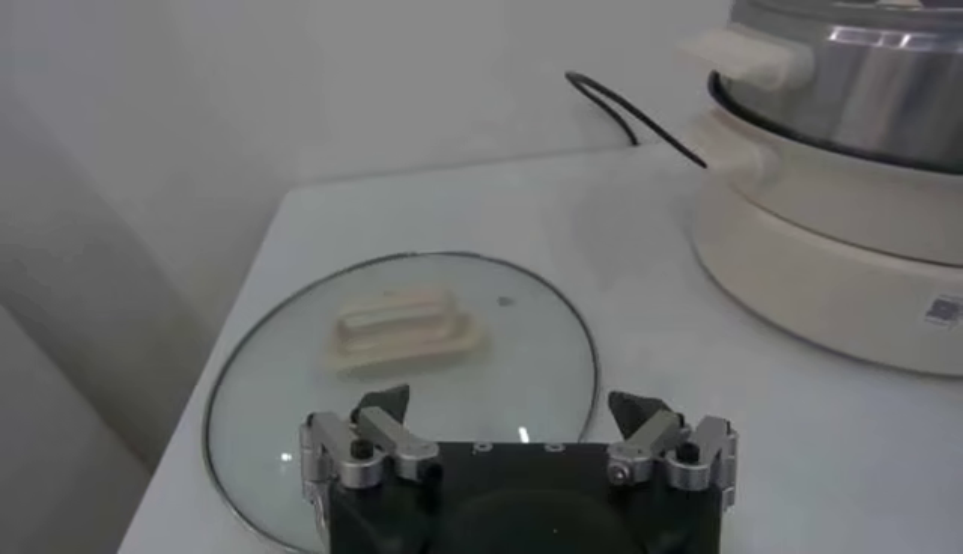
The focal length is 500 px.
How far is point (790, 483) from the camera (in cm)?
28.0
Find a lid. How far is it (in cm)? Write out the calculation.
Location: (453, 324)
Opposite edges: (206, 463), (572, 307)
Span in the image = sqrt((572 - 206)**2 + (463 - 307)**2) = 398 px
True span ~ 28.0 cm
Depth = focal length * true span / span in the image = 500 * 28.0 / 398 = 35.2 cm
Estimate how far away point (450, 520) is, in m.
0.133
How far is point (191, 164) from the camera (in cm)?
57.9
